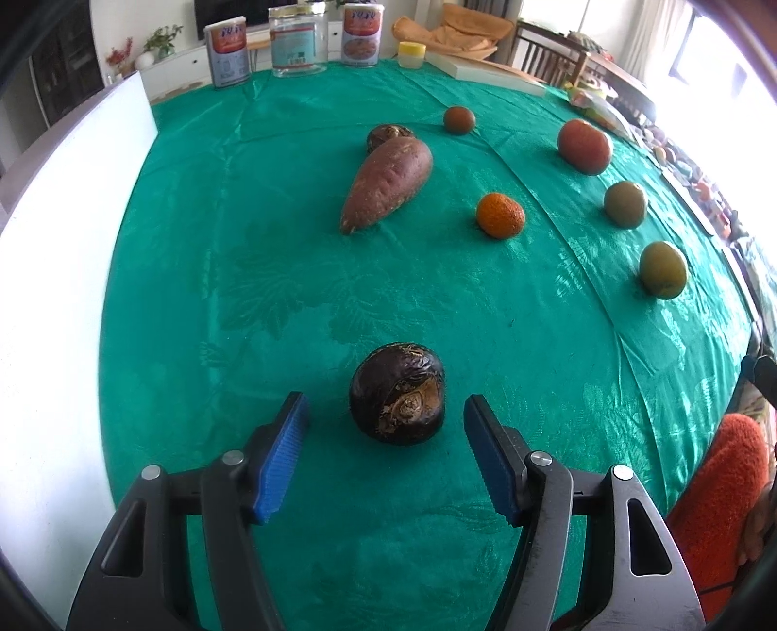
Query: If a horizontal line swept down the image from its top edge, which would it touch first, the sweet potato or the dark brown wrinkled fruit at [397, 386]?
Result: The sweet potato.
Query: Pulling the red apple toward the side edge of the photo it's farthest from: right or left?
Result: Left.
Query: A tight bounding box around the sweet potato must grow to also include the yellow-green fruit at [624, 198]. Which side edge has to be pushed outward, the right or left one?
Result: Right.
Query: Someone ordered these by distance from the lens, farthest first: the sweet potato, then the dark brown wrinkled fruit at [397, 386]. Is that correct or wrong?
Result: Correct.
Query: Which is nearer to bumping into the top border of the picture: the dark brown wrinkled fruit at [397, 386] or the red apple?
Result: The red apple.
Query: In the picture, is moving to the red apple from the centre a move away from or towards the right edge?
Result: Towards.
